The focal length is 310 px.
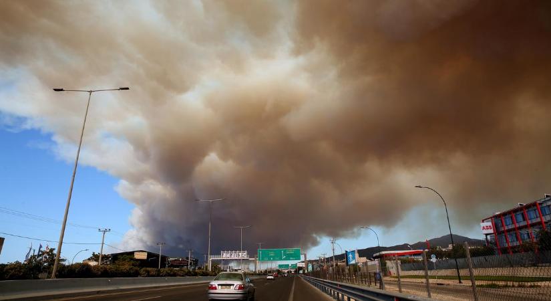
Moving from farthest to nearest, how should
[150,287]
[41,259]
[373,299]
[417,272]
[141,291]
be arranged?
[41,259], [417,272], [150,287], [141,291], [373,299]

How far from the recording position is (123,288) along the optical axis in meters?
25.1

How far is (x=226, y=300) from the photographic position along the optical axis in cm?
1369

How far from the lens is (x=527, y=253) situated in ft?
24.8

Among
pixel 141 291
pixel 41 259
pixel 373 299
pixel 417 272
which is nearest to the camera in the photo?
pixel 373 299

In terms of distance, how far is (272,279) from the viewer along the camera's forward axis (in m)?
76.5

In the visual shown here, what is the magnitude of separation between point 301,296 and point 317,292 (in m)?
6.05

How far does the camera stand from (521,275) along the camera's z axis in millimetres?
7750

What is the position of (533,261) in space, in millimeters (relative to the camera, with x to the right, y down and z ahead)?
(6267, 2703, 7613)

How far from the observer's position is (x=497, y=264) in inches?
343

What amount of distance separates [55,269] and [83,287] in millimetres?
2273

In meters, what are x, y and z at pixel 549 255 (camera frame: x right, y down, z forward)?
(6.30, 2.41, 7.21)

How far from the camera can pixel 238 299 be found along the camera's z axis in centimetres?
1388

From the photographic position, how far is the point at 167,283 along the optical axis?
35.7 metres

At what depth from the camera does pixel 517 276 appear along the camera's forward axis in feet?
25.9

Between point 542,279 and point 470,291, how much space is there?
55.1ft

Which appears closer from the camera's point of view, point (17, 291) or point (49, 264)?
point (17, 291)

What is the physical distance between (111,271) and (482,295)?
35152 mm

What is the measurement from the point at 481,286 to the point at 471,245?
20.8ft

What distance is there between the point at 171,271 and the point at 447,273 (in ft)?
134

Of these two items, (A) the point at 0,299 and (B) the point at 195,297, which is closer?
(A) the point at 0,299

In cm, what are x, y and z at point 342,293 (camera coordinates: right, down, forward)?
(316, 669, 1469)
